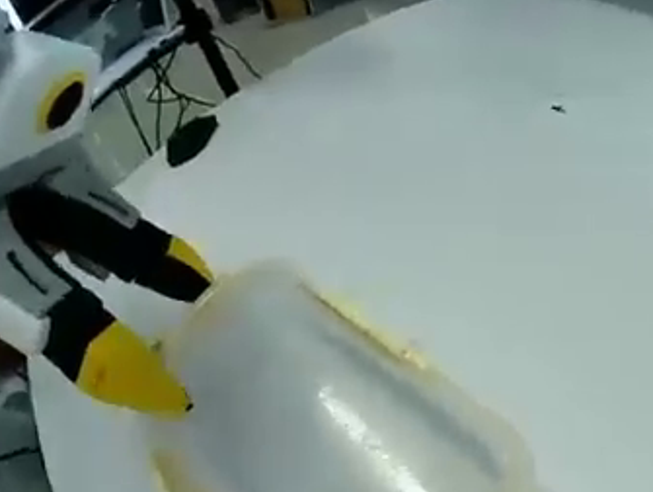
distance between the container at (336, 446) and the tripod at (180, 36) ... 0.74 meters.
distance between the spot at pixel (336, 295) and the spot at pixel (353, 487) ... 0.13 meters.
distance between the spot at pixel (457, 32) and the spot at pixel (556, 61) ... 0.20 meters.
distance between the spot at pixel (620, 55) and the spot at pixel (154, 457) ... 0.69 meters.
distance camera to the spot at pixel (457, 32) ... 0.58 meters.
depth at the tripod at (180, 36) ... 0.66 meters.
